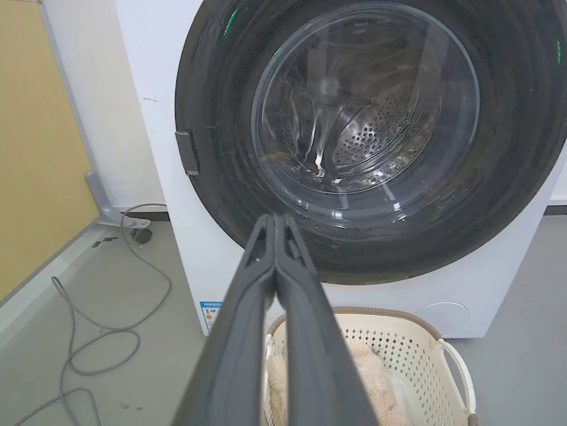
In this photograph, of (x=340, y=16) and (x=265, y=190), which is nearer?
(x=340, y=16)

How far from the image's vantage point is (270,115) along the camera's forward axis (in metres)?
0.414

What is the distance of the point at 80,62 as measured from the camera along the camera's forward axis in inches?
32.91

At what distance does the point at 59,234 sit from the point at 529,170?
3.773 ft

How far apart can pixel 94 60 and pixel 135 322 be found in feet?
2.530

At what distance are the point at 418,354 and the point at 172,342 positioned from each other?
0.533m

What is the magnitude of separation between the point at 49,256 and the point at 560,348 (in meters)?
1.337

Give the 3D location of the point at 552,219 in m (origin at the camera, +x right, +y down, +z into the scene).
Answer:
(0.942, 0.025, 0.985)

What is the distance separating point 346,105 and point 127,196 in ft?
3.128

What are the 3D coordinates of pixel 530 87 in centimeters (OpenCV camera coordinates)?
(28.9, -14.7, 32.3)

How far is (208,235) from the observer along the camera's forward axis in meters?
0.501

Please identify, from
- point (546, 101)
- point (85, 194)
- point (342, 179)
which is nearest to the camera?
point (546, 101)

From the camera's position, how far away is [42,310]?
784 mm

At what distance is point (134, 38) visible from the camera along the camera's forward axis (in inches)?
13.72

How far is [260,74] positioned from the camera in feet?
1.230

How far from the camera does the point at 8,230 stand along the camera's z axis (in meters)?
0.719

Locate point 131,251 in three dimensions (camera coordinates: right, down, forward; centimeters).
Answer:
(-52.3, 13.1, 98.1)

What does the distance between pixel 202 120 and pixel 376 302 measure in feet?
1.473

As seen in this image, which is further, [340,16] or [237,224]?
[237,224]

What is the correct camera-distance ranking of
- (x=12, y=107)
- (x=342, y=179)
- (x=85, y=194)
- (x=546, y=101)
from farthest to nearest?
(x=85, y=194), (x=12, y=107), (x=342, y=179), (x=546, y=101)

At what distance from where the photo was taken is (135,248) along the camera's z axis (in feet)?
3.306

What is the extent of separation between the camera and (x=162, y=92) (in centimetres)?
38.0

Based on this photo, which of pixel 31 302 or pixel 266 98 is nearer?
pixel 266 98
